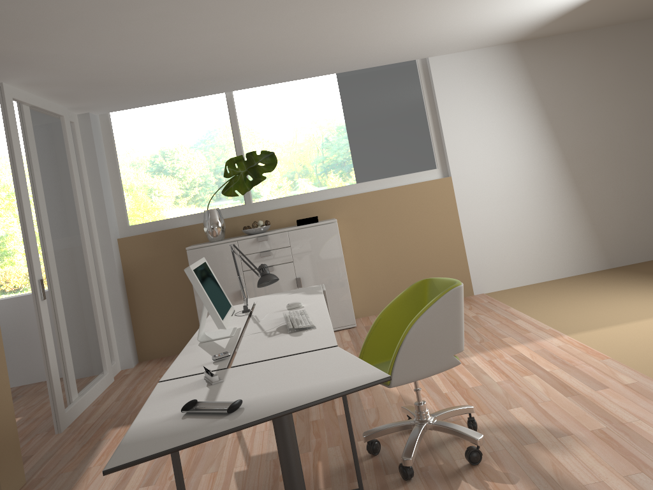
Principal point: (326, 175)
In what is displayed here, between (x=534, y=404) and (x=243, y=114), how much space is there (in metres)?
4.12

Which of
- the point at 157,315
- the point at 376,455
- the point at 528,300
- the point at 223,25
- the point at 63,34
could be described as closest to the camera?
the point at 376,455

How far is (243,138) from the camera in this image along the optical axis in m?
6.10

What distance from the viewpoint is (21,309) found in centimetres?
580

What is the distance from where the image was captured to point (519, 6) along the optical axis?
4.74 m

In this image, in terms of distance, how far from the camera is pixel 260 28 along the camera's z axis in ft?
13.3

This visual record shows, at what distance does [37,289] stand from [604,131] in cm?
575

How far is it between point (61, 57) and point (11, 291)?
976 centimetres

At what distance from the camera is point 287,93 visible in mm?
6150

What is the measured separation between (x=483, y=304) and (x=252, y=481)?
3.35 meters

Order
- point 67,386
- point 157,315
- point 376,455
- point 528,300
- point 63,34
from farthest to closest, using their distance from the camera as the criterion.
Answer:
point 157,315
point 528,300
point 67,386
point 63,34
point 376,455

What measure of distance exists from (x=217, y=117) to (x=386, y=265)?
242cm

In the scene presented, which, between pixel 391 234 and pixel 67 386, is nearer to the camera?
pixel 67 386

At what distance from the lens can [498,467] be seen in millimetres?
2550

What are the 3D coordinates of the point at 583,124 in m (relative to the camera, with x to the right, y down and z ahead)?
(2.84, -0.56, 6.19)

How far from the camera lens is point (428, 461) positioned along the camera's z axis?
107 inches

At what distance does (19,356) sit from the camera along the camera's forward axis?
5783 millimetres

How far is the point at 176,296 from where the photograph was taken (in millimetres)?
5891

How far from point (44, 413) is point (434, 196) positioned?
13.7ft

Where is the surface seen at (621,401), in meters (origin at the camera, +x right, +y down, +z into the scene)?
(1.56, 1.20, 2.97)

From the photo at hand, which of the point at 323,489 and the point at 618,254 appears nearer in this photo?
the point at 323,489

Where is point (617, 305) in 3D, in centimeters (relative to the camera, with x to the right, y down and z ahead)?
(245, 109, 473)

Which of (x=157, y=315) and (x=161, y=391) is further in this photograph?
(x=157, y=315)
